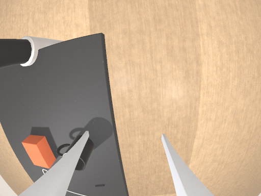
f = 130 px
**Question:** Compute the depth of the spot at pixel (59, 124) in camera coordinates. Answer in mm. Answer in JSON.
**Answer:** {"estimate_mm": 349}

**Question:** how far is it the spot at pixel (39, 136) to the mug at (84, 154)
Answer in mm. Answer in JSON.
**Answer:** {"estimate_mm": 217}

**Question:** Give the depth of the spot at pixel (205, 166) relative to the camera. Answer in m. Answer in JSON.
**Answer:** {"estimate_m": 1.344}

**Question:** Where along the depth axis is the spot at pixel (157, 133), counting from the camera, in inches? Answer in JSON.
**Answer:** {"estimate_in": 47.7}

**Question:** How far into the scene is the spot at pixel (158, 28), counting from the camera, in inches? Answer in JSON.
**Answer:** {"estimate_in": 36.5}

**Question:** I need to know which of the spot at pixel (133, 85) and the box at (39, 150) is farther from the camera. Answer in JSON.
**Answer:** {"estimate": "spot at pixel (133, 85)"}

